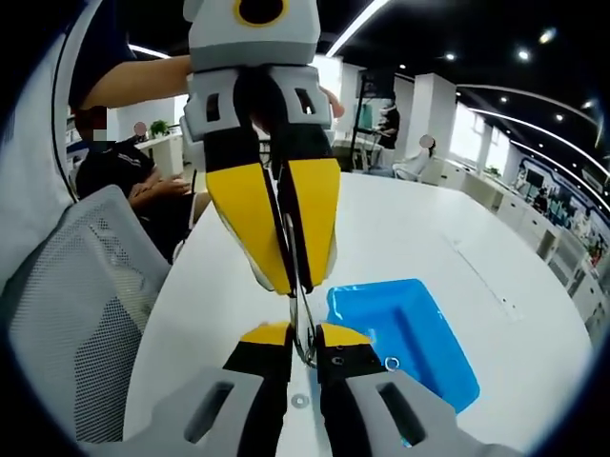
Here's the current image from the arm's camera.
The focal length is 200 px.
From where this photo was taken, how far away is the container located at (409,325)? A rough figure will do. around 21 centimeters
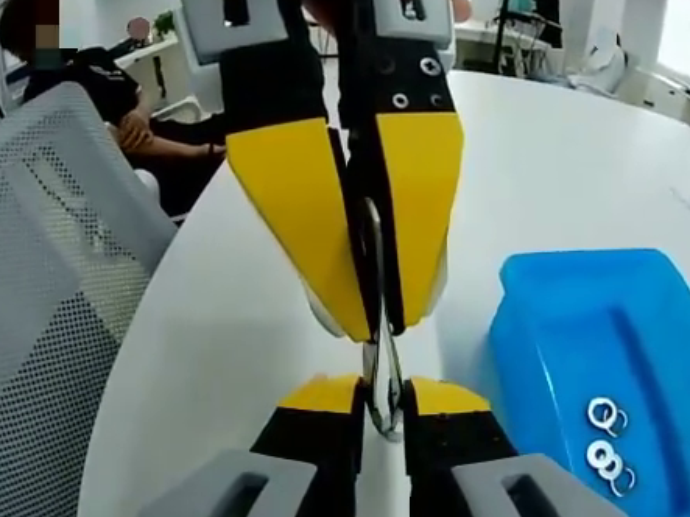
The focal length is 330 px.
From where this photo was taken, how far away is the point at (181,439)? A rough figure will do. around 13 centimeters
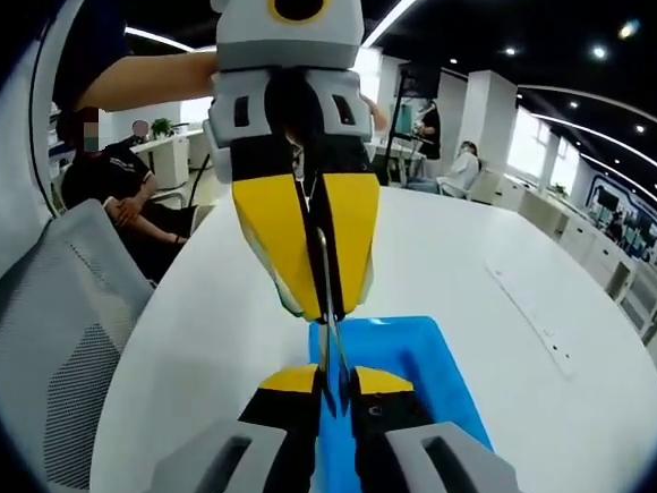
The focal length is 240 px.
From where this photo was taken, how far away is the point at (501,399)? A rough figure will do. around 17 centimeters
